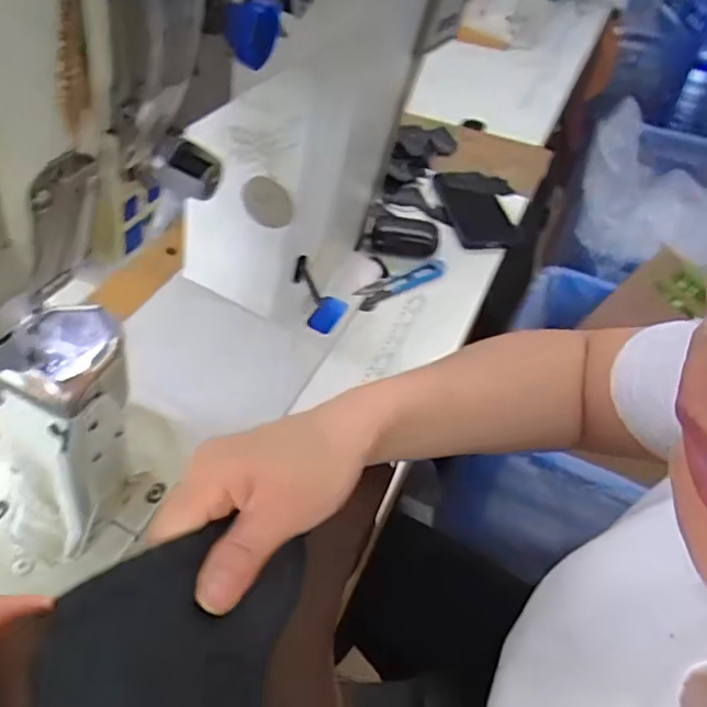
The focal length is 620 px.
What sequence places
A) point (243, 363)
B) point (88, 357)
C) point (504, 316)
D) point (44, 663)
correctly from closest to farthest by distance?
1. point (44, 663)
2. point (88, 357)
3. point (243, 363)
4. point (504, 316)

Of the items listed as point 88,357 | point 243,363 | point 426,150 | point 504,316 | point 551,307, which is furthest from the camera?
point 551,307

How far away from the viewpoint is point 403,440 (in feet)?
1.212

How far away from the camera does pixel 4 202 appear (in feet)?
0.651

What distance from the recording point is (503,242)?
79.5cm

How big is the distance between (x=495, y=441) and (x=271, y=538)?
18.7 centimetres

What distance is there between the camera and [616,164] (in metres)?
1.268

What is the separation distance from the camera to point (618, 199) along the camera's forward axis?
1.291 m

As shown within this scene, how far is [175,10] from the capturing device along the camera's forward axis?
0.210 m

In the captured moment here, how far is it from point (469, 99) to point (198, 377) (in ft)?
2.652

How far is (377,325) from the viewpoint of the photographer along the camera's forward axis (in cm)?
65.9

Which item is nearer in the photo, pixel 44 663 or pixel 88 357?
pixel 44 663

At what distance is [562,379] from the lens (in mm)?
430

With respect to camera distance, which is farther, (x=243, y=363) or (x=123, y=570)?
(x=243, y=363)

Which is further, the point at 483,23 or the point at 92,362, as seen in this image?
the point at 483,23

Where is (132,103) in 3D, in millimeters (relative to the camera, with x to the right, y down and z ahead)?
(-79, -89, 222)

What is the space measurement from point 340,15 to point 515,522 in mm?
686

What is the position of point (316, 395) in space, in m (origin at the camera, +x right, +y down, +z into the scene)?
(-0.035, 0.040, 0.591)

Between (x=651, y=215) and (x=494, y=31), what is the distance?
0.807 metres

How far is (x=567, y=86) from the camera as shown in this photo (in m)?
1.285

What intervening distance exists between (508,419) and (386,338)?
0.259 m

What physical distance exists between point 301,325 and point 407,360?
11.6 centimetres

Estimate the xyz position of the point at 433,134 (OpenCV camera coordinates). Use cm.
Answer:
(12.7, -34.9, 99.6)
